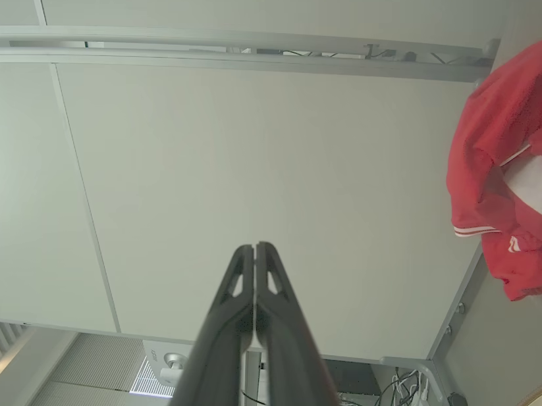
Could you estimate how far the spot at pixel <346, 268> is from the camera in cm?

98.5 centimeters.

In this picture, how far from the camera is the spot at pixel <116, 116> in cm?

79.4 centimeters.

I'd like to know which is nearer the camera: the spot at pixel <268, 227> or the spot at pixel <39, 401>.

The spot at pixel <268, 227>.

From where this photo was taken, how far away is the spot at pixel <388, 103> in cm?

77.7 centimeters.

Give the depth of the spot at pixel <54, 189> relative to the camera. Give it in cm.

85.9 centimeters.

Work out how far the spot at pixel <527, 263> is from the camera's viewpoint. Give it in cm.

29.6 centimeters.

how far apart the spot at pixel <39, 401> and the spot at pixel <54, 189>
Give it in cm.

244.1 centimeters.

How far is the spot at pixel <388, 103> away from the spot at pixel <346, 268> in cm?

48.0 centimeters.

